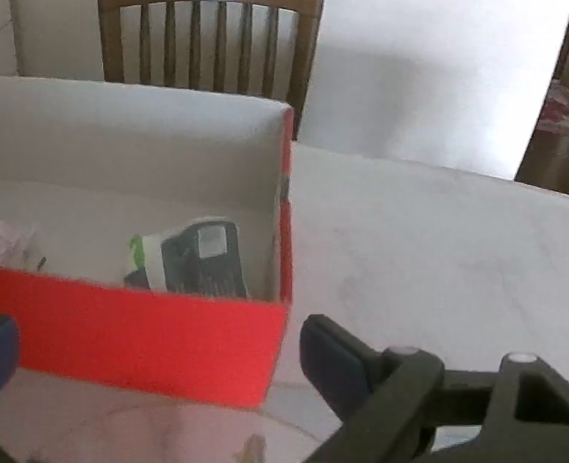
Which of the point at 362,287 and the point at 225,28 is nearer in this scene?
the point at 362,287

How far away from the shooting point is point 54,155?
0.454 meters

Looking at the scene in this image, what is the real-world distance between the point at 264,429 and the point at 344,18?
98.2cm

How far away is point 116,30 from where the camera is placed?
3.241 ft

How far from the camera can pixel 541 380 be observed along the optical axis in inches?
3.42

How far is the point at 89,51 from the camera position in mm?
1151

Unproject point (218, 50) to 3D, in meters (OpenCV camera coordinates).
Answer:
(-0.131, -0.381, 1.111)

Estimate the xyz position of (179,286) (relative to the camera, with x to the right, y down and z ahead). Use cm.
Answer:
(-7.0, 3.7, 36.4)

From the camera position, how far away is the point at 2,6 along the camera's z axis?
99.7cm

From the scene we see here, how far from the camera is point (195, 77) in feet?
3.707

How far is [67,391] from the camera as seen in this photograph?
0.328m

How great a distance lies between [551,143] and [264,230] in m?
2.302

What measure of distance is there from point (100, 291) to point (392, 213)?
12.84 inches

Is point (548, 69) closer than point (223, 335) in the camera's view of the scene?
No

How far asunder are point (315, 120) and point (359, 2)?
30.5cm

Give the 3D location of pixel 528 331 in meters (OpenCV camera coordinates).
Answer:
(0.213, 0.086, 0.432)

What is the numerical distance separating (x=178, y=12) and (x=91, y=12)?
215 millimetres

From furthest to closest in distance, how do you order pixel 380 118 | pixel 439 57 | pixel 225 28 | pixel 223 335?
pixel 380 118, pixel 439 57, pixel 225 28, pixel 223 335

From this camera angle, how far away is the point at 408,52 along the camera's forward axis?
1.167 metres

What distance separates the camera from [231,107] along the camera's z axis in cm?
42.6

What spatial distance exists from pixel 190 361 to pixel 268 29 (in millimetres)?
923

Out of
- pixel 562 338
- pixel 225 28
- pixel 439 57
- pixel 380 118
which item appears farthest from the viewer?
pixel 380 118

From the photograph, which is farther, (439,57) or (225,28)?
(439,57)
